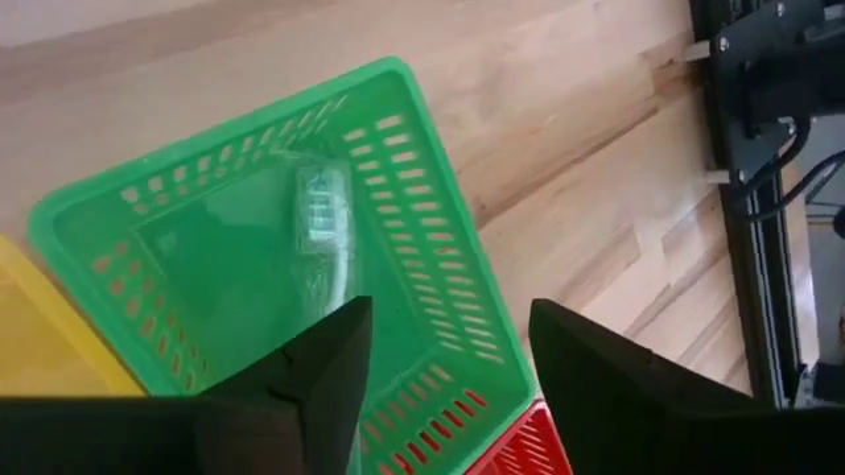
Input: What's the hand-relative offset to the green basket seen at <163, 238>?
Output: Left 104 mm, up 2 mm, forward 51 mm
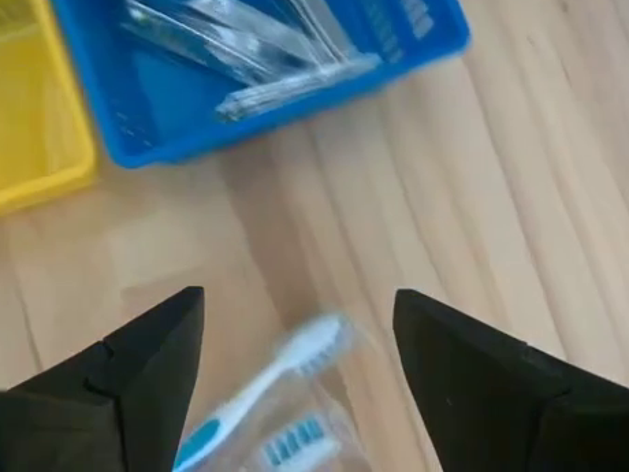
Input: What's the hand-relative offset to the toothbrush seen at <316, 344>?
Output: Right 14 mm, down 70 mm, forward 84 mm
